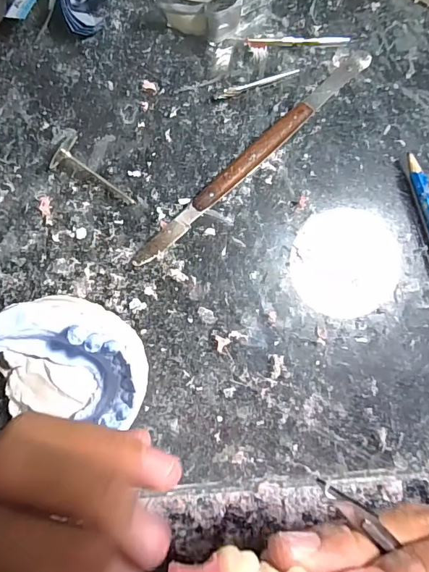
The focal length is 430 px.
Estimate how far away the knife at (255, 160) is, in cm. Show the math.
Edge pixels: (135, 265), (366, 53)
Physical size across the view ≈ 17.0 cm
Size in pixels = √((366 − 135)² + (265 − 53)²) = 314 px
Depth = focal length × physical size ÷ size in pixels = 430 × 17.0 ÷ 314 = 23.3 cm
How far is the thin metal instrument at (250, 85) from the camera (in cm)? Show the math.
Edge pixels: (212, 97), (300, 71)
Physical size across the view ≈ 5.2 cm
Size in pixels = √((300 − 212)² + (97 − 71)²) = 92 px
Depth = focal length × physical size ÷ size in pixels = 430 × 5.2 ÷ 92 = 24.3 cm
